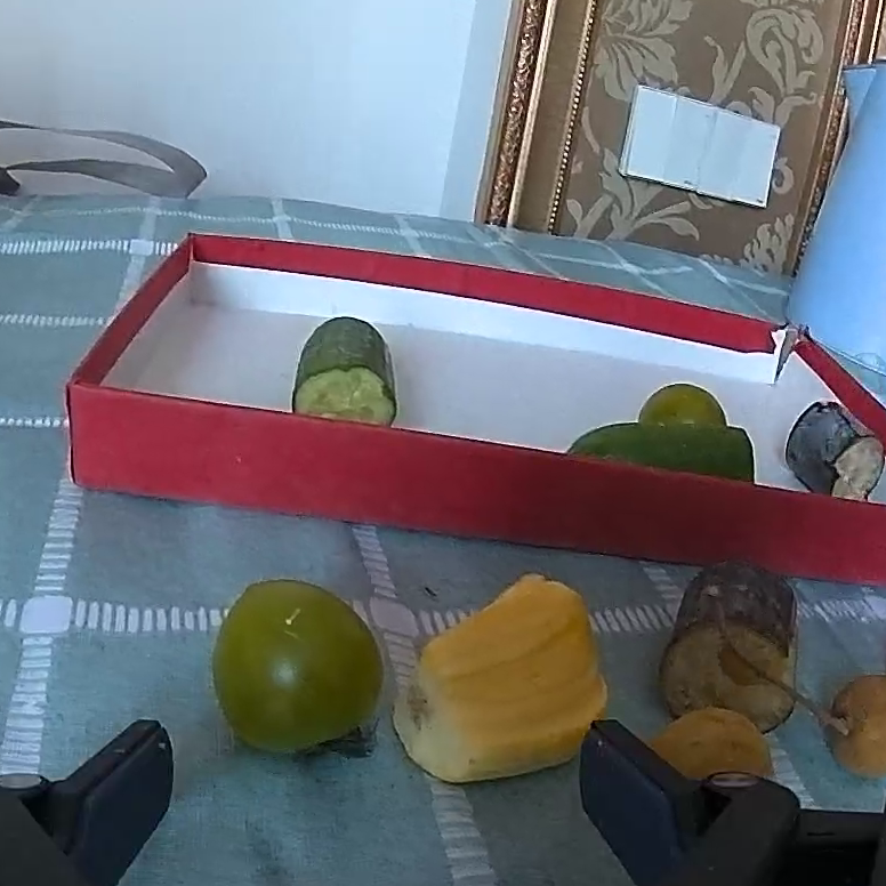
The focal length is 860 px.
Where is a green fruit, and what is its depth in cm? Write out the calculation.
Position in the image: (295, 669)
Edges: (297, 581), (297, 751)
Apparent size = 751 - 581 = 170 px
Real size ≈ 3.4 cm
Depth = focal length × real size / apparent size = 860 × 3.4 / 170 = 17.2 cm
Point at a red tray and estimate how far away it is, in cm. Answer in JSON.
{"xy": [510, 365], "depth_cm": 37.7}
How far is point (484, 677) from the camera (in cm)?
17.2
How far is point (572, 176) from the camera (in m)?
0.72
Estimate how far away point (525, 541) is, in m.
0.26
